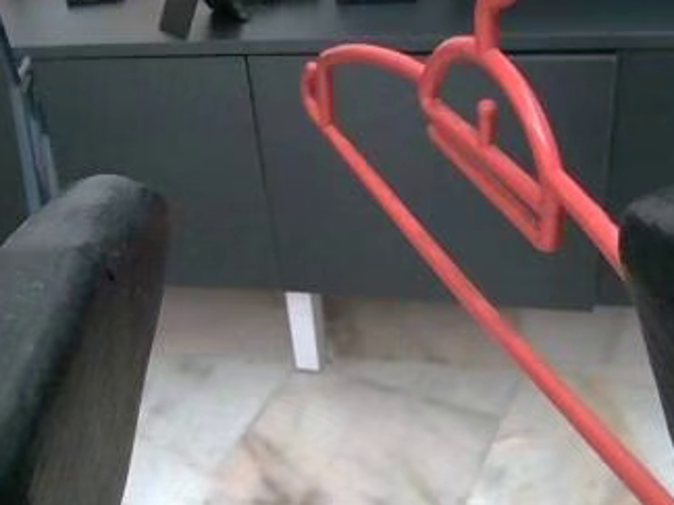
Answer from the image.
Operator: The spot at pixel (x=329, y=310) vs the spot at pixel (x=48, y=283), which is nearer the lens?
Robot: The spot at pixel (x=48, y=283) is the nearer one.
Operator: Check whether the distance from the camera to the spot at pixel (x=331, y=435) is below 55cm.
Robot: nope
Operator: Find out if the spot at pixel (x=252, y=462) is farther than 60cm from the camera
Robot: yep
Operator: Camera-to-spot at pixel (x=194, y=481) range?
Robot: Roughly 109.5cm.
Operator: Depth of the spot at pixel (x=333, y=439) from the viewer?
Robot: Estimated at 112.8cm.
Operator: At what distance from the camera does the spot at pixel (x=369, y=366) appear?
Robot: Roughly 122.8cm from the viewpoint.
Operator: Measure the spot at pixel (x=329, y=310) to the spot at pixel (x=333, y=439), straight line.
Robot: Straight line: 25.2cm.
